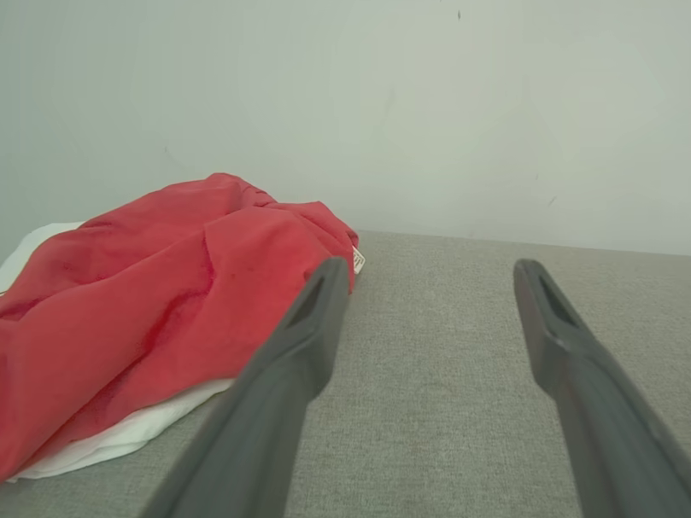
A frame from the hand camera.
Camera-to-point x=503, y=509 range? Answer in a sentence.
The distance from the camera to point x=503, y=509 comes out to 19.5 cm.
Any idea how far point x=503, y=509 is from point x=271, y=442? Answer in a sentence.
Point x=271, y=442 lies at a distance from point x=503, y=509 of about 18.3 cm.
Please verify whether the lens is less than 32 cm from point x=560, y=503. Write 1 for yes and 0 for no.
1
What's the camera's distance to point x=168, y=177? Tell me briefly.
By my estimate, point x=168, y=177 is 68.6 cm from the camera.
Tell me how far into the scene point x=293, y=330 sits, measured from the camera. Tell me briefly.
Point x=293, y=330 has a depth from the camera of 8.6 cm.
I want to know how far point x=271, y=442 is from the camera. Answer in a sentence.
Relative to the camera, point x=271, y=442 sits at a depth of 6.9 cm.
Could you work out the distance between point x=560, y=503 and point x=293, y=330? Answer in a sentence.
The vector from point x=560, y=503 to point x=293, y=330 has a length of 19.7 cm.
